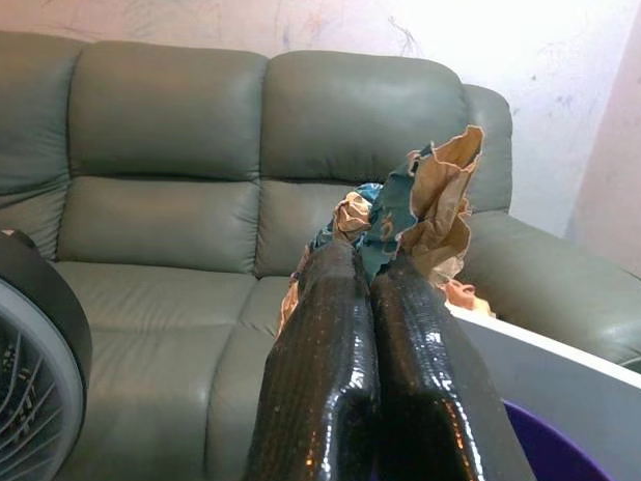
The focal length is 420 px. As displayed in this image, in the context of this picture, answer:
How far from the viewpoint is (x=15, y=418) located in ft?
1.030

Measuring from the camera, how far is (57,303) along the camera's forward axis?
0.328 meters

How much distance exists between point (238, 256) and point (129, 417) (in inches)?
18.42

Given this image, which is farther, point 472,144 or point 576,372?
point 576,372

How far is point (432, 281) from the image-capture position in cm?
11.5

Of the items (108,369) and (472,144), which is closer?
(472,144)

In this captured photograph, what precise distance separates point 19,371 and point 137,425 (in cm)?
37.0

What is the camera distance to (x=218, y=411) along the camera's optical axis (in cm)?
64.3

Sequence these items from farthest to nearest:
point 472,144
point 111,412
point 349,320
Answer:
point 111,412 → point 472,144 → point 349,320

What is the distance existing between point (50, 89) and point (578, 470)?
119.9 centimetres

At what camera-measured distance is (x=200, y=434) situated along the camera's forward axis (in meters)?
0.642

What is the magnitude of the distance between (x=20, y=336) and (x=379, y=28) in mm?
1188

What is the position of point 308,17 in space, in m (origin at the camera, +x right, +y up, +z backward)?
(-0.034, 0.633, -1.181)

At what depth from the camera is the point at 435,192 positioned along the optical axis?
3.78 inches

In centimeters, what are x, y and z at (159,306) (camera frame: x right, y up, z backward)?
(-32.5, -13.3, -84.9)

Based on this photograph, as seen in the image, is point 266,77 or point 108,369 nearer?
point 108,369

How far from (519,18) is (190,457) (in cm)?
134.2

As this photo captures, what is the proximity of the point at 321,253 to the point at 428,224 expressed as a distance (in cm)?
2.8

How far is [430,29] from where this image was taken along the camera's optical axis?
1.196 meters

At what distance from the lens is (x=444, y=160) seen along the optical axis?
0.093 meters

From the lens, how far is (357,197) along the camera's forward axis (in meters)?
0.119

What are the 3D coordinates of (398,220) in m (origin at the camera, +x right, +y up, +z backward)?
(0.018, 0.005, -0.098)

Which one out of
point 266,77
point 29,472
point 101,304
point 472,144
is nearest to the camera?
point 472,144
